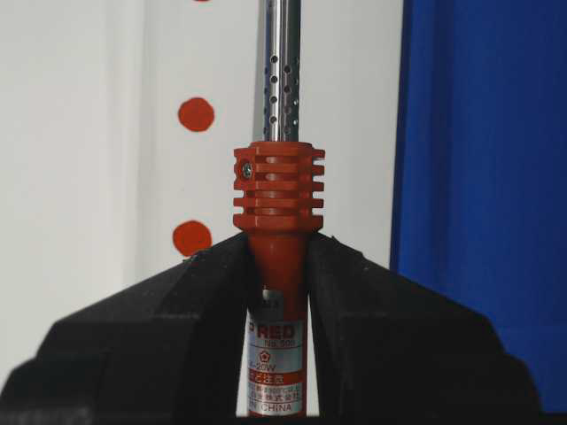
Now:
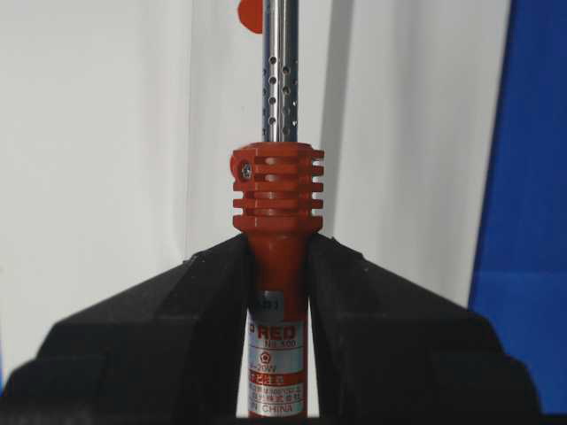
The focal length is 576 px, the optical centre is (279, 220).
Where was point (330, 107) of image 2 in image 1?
hidden
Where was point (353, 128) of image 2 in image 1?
hidden
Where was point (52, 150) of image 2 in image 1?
[34, 252]
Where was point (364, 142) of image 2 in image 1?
hidden
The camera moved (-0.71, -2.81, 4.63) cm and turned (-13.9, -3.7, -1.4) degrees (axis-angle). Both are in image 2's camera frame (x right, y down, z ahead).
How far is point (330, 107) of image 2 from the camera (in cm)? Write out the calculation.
Match in image 1: hidden, so can't triangulate
Depth by eye ≈ 26.1 cm
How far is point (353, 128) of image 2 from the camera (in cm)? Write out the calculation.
Match in image 1: hidden, so can't triangulate
Depth by eye ≈ 26.5 cm
